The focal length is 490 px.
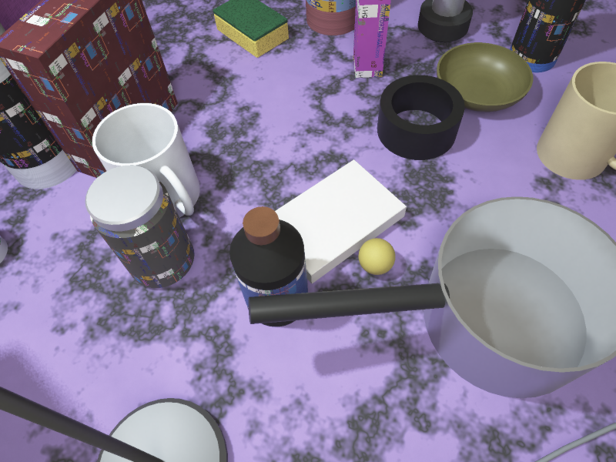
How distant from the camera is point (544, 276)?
0.524 meters

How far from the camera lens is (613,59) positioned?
709 mm

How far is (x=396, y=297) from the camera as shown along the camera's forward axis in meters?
0.412

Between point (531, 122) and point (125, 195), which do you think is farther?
point (531, 122)

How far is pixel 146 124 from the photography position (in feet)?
1.856

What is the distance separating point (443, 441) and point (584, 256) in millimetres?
226

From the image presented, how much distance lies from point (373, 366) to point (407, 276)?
109mm

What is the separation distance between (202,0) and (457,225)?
24.35 inches

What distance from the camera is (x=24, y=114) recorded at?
535 millimetres

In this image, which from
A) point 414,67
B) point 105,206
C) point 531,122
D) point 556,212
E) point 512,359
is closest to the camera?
point 512,359

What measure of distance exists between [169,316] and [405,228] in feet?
0.926

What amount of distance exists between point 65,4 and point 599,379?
25.60 inches

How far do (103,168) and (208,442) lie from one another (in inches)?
13.70

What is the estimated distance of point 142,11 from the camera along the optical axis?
56.7cm

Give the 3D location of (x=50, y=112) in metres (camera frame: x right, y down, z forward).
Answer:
(-0.281, -0.130, 0.531)

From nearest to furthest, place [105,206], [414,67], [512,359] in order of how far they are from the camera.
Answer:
[512,359]
[105,206]
[414,67]

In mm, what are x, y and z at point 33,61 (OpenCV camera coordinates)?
(-261, -162, 463)

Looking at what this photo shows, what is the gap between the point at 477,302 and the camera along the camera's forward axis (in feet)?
1.678

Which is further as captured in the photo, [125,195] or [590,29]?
[590,29]

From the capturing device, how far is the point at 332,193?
57.2cm

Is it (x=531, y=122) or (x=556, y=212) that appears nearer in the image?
(x=556, y=212)

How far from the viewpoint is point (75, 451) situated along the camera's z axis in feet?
1.482

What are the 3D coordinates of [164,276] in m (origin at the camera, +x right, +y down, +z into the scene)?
(-0.152, 0.049, 0.515)
